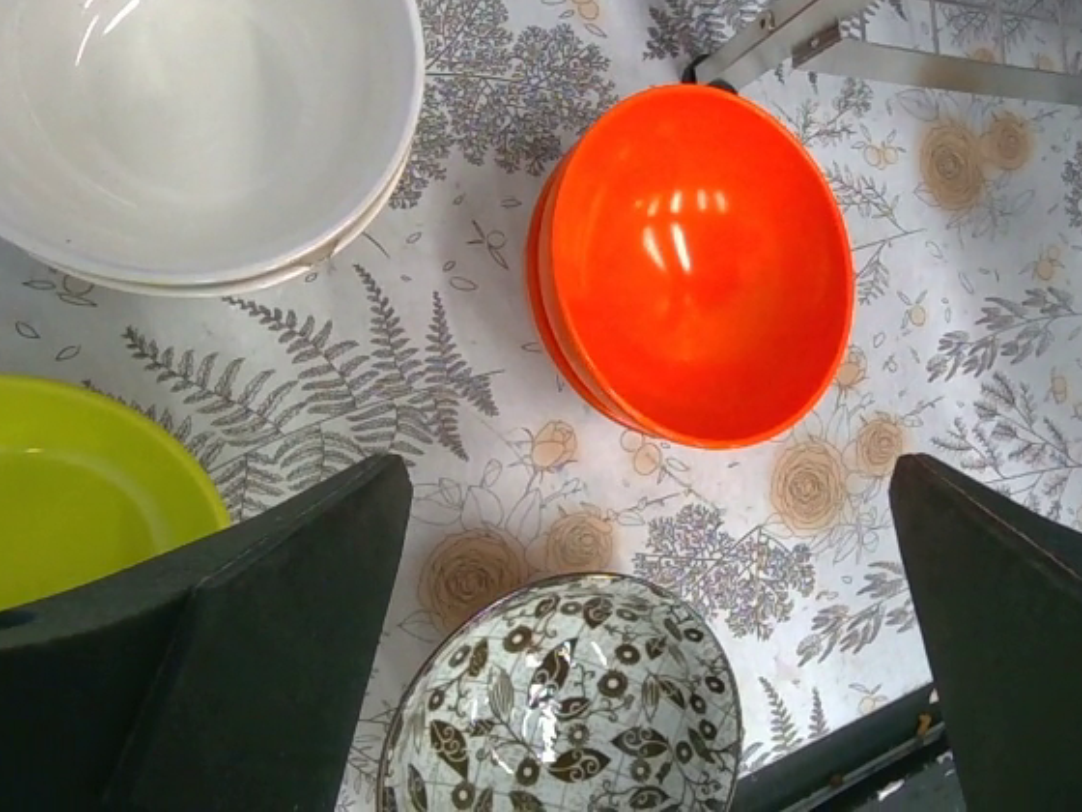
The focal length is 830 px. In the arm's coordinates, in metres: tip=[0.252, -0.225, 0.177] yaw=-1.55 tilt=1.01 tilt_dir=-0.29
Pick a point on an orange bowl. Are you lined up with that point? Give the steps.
Orange bowl: at (694, 246)
Spot straight below the gripper: (459, 434)
Offset right in the picture: about 0.065 m
Offset up in the picture: about 0.064 m
Picture right, in the arm's axes = (cos(yaw), sin(yaw)) = (cos(-1.55), sin(-1.55)) = (0.021, -1.000)
Picture up, in the arm's axes = (-sin(yaw), cos(yaw)) = (1.000, 0.021)
Move = offset right * picture right + offset up * picture up = 0.065 * (0.021, -1.000) + 0.064 * (1.000, 0.021) = (0.065, -0.064) m
Goal = tip + move = (0.252, -0.225) + (0.065, -0.064) = (0.317, -0.289) m
Distance to move = sqrt(0.065^2 + (-0.064)^2) = 0.091 m
Lined up (within 0.02 m)? 0.091 >= 0.02, so no
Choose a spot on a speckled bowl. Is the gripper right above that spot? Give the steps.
Speckled bowl: at (569, 710)
Spot straight below the gripper: (459, 434)
Offset right in the picture: about 0.039 m
Offset up in the picture: about -0.100 m
Picture right, in the arm's axes = (cos(yaw), sin(yaw)) = (cos(-1.55), sin(-1.55)) = (0.021, -1.000)
Picture up, in the arm's axes = (-sin(yaw), cos(yaw)) = (1.000, 0.021)
Move = offset right * picture right + offset up * picture up = 0.039 * (0.021, -1.000) + (-0.100) * (1.000, 0.021) = (-0.099, -0.041) m
Goal = tip + move = (0.252, -0.225) + (-0.099, -0.041) = (0.153, -0.266) m
Distance to move = sqrt((-0.099)^2 + (-0.041)^2) = 0.107 m
Lined up (within 0.02 m)? 0.107 >= 0.02, so no
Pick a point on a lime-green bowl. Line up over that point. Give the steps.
Lime-green bowl: at (22, 488)
Spot straight below the gripper: (459, 434)
Offset right in the picture: about -0.126 m
Offset up in the picture: about -0.013 m
Picture right, in the arm's axes = (cos(yaw), sin(yaw)) = (cos(-1.55), sin(-1.55)) = (0.021, -1.000)
Picture up, in the arm's axes = (-sin(yaw), cos(yaw)) = (1.000, 0.021)
Move = offset right * picture right + offset up * picture up = -0.126 * (0.021, -1.000) + (-0.013) * (1.000, 0.021) = (-0.016, 0.126) m
Goal = tip + move = (0.252, -0.225) + (-0.016, 0.126) = (0.236, -0.099) m
Distance to move = sqrt((-0.016)^2 + 0.126^2) = 0.127 m
Lined up already (within 0.02 m)? 0.127 >= 0.02, so no
